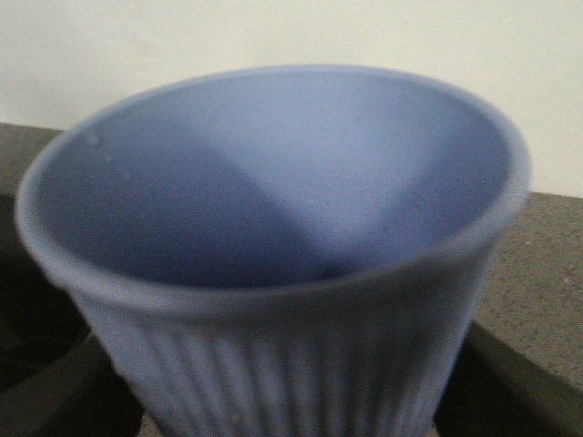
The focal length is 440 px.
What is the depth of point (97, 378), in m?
0.077
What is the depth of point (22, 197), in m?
0.075
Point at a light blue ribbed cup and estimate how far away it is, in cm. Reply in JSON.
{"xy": [273, 182], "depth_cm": 12.3}
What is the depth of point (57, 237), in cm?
7.7
